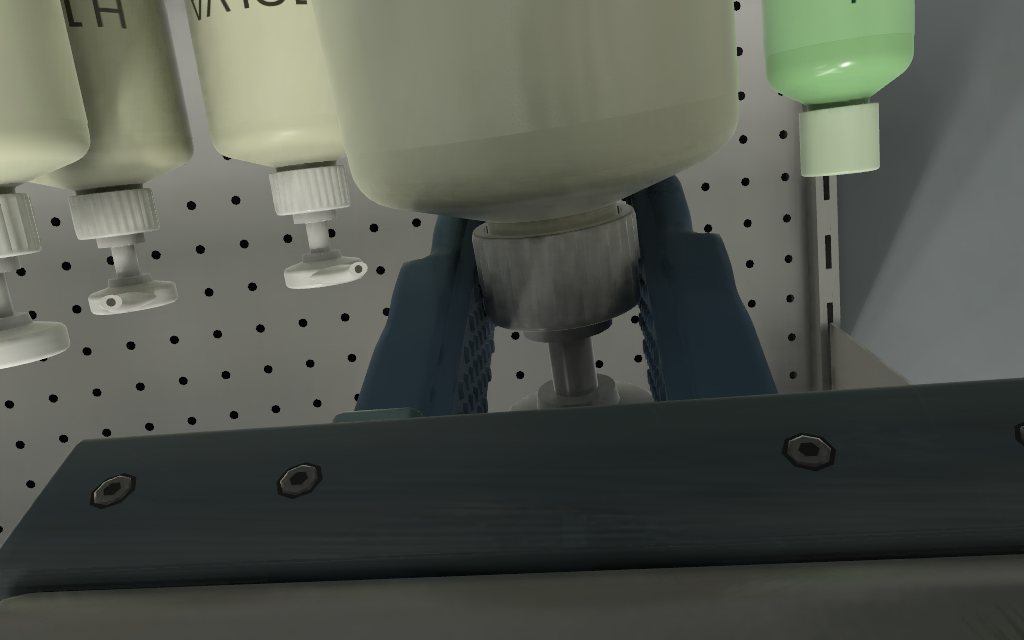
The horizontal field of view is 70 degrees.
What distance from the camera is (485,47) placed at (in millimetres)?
92

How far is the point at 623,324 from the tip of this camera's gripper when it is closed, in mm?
389

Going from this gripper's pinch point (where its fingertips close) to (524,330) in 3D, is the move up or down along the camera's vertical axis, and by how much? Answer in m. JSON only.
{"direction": "down", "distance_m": 0.024}

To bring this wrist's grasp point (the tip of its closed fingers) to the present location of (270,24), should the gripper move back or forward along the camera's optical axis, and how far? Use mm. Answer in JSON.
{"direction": "forward", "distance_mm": 88}

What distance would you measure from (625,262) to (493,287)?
0.023 meters

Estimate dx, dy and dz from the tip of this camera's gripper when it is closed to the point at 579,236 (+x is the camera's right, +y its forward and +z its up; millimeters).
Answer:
(0, -44, -9)

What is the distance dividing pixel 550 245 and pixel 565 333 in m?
0.018

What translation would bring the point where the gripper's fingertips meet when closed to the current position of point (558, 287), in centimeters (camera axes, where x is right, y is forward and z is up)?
(-0.3, -4.2, -1.7)

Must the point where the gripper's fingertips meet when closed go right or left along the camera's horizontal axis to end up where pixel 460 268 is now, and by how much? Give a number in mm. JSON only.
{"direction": "left", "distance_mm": 20}

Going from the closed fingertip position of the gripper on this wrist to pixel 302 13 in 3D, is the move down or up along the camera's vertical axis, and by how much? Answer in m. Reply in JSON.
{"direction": "up", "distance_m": 0.083}

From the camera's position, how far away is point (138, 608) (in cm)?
6.4

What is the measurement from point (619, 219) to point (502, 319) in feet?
0.086

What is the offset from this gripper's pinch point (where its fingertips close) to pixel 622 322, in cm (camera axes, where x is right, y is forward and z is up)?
(7.1, 38.1, -2.4)

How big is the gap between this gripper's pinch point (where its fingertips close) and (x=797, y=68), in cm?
12.4

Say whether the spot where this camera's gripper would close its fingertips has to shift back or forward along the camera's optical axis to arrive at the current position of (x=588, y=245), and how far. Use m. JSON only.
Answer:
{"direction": "back", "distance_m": 0.043}

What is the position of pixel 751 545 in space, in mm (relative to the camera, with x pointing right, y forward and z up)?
(20, 62, -19)

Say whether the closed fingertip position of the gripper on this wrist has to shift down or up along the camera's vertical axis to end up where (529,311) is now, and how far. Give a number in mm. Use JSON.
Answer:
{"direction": "down", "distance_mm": 21}

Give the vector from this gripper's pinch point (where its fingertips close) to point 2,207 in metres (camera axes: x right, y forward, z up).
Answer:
(-0.147, 0.033, 0.008)

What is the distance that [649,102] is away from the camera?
0.317 feet

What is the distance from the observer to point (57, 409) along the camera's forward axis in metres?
0.517
